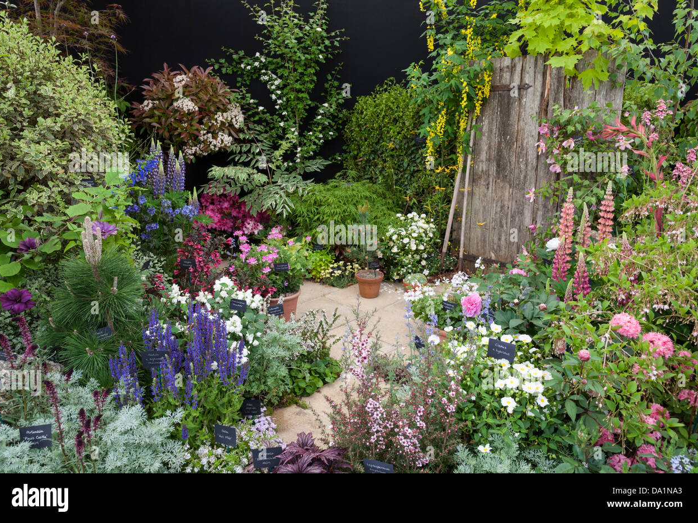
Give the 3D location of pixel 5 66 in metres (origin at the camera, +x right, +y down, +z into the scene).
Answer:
(-1.98, -1.13, 2.72)

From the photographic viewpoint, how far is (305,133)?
6.03m

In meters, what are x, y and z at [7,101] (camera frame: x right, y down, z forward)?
(-1.95, -0.91, 2.69)

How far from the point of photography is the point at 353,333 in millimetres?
2166

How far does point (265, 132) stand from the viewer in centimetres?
608

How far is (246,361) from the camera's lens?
2510 mm

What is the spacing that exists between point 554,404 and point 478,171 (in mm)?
3211

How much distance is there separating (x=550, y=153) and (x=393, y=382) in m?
2.73

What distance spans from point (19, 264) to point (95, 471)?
4.16 feet

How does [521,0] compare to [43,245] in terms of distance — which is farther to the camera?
[521,0]

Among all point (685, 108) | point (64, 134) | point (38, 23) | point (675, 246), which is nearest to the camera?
point (675, 246)

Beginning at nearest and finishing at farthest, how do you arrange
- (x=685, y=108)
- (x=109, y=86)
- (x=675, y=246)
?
(x=675, y=246), (x=685, y=108), (x=109, y=86)

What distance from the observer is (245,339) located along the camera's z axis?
9.18 feet

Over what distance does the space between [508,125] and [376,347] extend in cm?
312

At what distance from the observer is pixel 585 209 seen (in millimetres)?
2593

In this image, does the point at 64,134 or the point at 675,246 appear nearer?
the point at 675,246

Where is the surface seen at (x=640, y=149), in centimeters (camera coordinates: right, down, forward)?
(222, -85, 361)

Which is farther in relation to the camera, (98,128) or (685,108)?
(685,108)

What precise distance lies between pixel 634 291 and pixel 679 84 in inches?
97.8

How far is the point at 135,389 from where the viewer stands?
2.25 meters

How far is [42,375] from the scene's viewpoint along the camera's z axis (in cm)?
230

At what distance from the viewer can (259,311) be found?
10.0 ft

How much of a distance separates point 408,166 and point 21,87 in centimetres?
361
